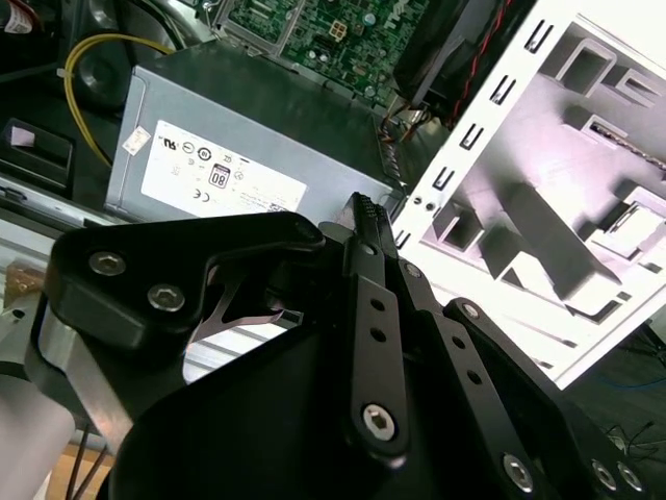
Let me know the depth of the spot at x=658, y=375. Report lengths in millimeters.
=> 1699 millimeters.
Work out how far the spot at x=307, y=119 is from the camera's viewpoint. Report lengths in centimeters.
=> 24 centimeters.
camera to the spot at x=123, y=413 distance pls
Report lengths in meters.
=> 0.07 meters.
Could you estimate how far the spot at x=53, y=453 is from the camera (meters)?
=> 0.40 meters.
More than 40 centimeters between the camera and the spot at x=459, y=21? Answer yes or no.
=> No.
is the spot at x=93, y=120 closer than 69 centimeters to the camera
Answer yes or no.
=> Yes.
